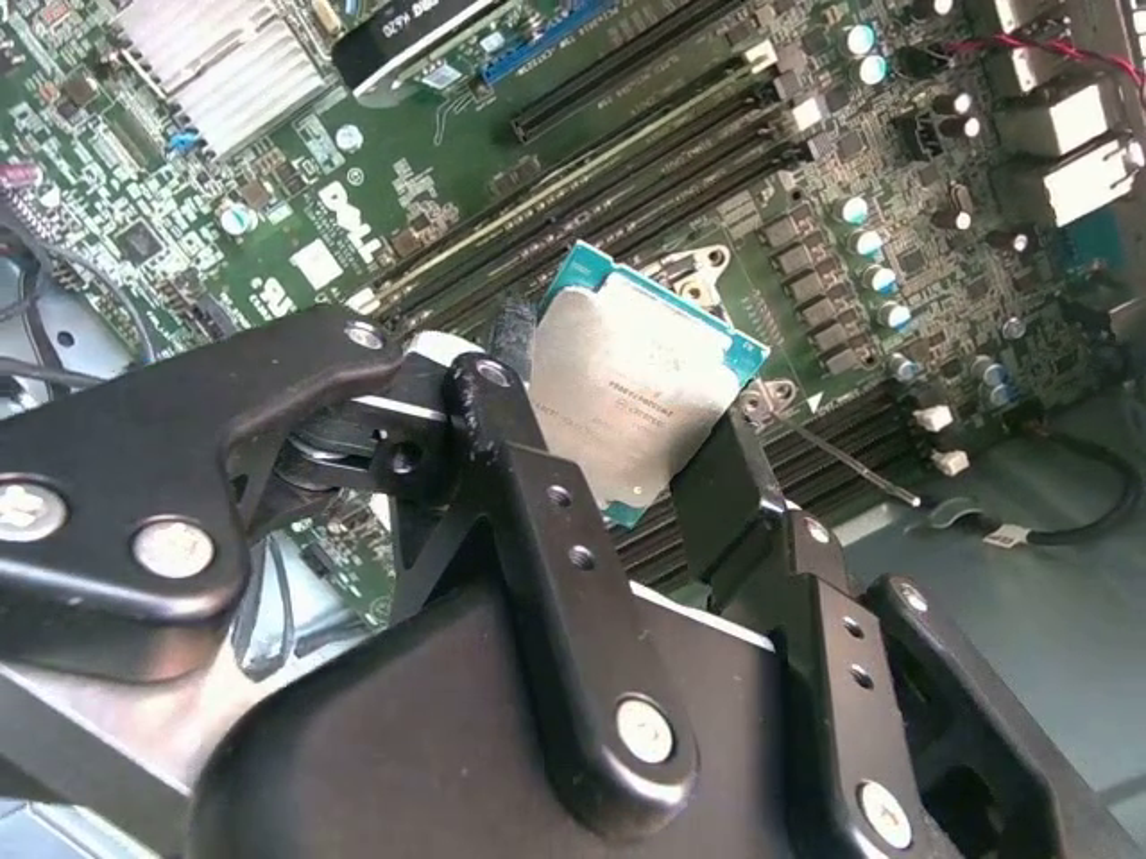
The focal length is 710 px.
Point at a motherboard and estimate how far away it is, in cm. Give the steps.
Location: (881, 183)
Edges: (45, 239), (1127, 239)
Size in pixels = 1127 - 45 = 1082 px
True size ≈ 35.8 cm
Depth = focal length * true size / size in pixels = 710 * 35.8 / 1082 = 23.5 cm
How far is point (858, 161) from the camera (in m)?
0.23
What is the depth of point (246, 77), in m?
0.21
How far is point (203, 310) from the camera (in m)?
0.23
